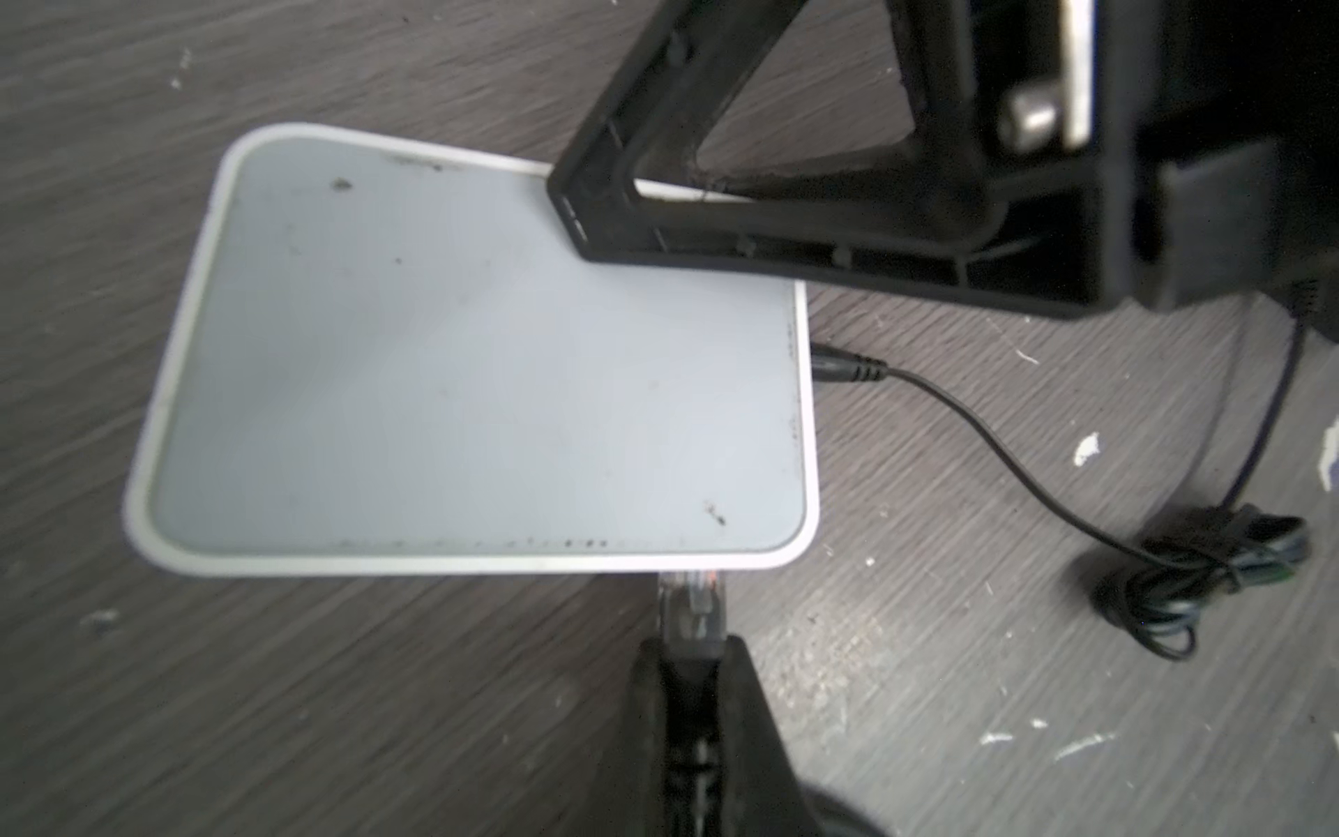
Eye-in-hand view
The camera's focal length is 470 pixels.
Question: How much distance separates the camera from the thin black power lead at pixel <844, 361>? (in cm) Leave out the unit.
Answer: 12.2

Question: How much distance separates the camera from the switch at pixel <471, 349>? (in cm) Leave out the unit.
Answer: 8.6

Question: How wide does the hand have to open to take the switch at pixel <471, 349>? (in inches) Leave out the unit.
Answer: 3.0

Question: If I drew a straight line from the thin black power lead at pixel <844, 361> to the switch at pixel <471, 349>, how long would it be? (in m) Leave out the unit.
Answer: 0.088

